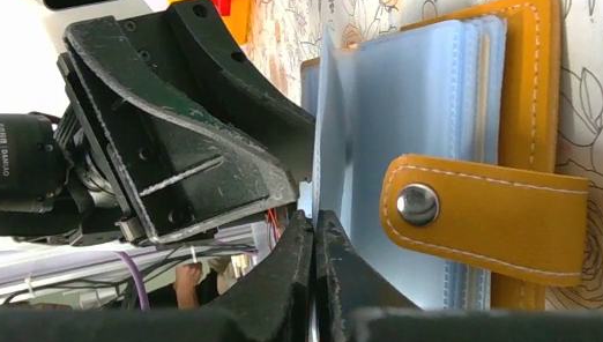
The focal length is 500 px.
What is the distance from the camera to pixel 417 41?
0.133 m

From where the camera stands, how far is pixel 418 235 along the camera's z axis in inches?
4.49

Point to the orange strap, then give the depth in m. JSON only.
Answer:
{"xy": [484, 215], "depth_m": 0.106}

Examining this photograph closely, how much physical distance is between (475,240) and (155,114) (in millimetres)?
130

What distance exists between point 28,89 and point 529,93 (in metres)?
0.759

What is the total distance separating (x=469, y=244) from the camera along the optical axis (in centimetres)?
10.8

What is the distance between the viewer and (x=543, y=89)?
106 millimetres

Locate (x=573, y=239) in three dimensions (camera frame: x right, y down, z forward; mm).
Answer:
(55, 14, 99)

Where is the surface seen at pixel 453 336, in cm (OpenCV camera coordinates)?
(1.0, 1.1, 3.3)

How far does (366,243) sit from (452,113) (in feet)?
0.203

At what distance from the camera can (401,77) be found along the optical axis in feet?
0.463

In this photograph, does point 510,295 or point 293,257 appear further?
point 510,295

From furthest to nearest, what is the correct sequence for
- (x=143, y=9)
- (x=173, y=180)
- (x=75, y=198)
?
(x=75, y=198) → (x=143, y=9) → (x=173, y=180)

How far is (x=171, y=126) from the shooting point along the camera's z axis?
20.7 cm

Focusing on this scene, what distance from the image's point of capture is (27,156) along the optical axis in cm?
26.3

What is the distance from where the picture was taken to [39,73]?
714 millimetres

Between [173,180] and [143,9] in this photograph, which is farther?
[143,9]
